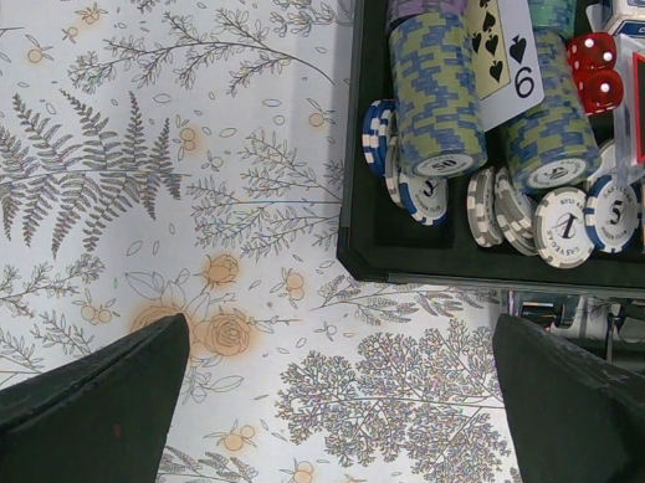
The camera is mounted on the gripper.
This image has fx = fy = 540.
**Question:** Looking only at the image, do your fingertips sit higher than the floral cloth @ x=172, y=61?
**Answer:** no

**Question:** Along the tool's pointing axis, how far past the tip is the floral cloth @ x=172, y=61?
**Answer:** 8.6 inches

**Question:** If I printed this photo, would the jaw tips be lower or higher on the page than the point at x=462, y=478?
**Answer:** higher

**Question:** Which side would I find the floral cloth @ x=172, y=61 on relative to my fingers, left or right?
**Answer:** left

